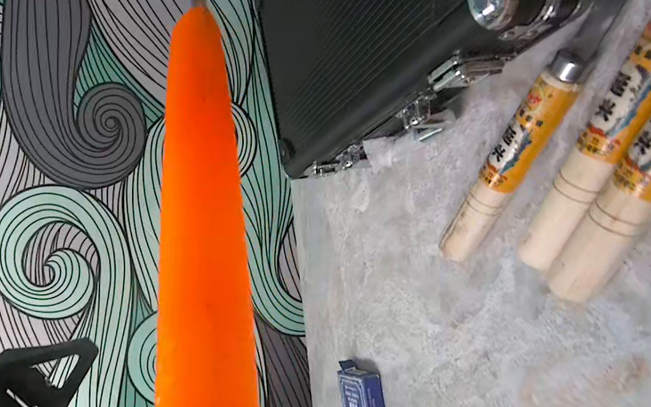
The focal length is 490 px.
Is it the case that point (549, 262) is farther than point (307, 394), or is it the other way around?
point (307, 394)

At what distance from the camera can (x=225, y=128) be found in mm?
121

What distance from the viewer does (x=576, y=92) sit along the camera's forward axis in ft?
0.984

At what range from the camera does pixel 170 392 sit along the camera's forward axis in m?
0.076

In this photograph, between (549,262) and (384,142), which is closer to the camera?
(549,262)

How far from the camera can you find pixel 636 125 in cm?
26.7

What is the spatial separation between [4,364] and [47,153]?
1.070 feet

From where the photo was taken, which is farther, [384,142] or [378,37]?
[384,142]

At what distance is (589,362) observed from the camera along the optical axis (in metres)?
0.306

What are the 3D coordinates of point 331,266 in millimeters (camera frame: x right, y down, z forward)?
(2, 70, 579)

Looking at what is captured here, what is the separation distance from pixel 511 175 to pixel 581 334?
9.1cm

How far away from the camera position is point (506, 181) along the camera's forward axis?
33.0cm

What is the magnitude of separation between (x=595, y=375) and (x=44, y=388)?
361 millimetres

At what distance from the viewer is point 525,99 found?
313 mm

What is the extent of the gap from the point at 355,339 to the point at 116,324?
0.319 meters

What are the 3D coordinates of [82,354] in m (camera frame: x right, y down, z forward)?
(-0.185, 0.108, 0.336)

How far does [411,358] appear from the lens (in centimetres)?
44.9

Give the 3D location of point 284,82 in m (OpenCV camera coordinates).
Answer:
(-0.045, -0.104, 0.490)

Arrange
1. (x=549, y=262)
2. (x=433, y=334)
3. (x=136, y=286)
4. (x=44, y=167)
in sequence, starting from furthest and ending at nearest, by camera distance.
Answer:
(x=136, y=286)
(x=44, y=167)
(x=433, y=334)
(x=549, y=262)

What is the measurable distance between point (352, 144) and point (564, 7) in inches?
6.93

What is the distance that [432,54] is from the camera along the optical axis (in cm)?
30.7

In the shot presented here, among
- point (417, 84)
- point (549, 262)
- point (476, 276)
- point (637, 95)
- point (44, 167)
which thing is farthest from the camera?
point (44, 167)

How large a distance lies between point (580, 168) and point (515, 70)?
82mm
